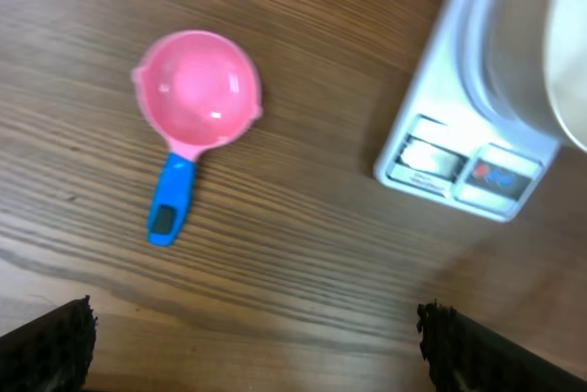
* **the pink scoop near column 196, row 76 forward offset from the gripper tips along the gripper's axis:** 181 mm
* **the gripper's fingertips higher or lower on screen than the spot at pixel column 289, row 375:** Higher
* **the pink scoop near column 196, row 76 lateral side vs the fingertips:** Left
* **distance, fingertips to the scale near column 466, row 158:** 267 mm
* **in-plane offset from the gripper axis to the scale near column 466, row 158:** 168 mm right, then 27 mm down
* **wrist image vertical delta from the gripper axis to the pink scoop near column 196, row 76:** 40 mm up
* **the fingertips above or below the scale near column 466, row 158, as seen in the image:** Below
